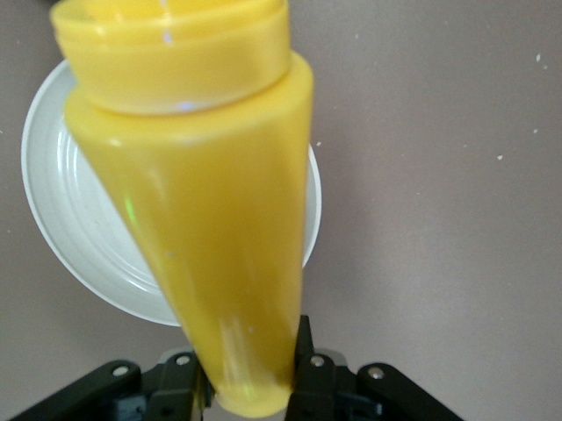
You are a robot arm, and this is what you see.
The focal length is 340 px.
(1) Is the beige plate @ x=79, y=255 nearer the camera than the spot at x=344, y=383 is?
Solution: no
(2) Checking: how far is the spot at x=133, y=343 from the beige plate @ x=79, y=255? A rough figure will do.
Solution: around 10cm
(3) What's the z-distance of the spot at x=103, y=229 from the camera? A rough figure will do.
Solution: around 25cm
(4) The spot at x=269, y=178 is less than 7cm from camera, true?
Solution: no
